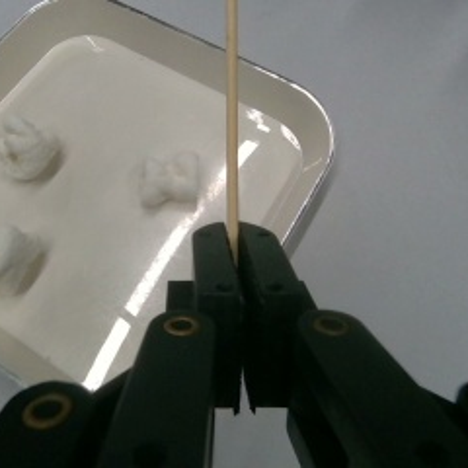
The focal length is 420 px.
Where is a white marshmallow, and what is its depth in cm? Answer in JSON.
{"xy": [26, 149], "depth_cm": 16.5}
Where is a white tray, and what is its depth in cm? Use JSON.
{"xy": [92, 71], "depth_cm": 19.9}
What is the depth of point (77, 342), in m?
0.15
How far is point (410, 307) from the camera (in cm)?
15.9
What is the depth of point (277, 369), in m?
0.07
